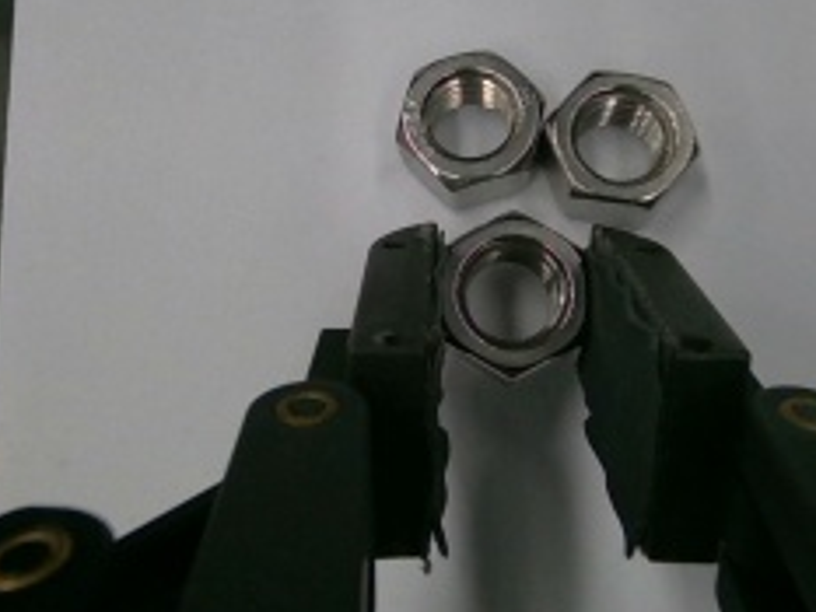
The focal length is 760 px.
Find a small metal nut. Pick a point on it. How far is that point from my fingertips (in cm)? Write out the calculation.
Where the fingertips would meet: at (497, 275), depth ≈ 11.2 cm
Small metal nut: at (621, 99), depth ≈ 11.6 cm
Forward = object depth − fingertip depth = 11.6 − 11.2 = 0.4 cm
Right of the fingertips ≈ 1.9 cm
Down from the fingertips ≈ -2.7 cm
Total distance = √(forward² + right² + down²) = √(0.4² + 1.9² + (-2.7)²) = 3.3 cm
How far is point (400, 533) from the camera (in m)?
0.074
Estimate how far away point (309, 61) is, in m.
0.134
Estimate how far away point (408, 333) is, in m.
0.076
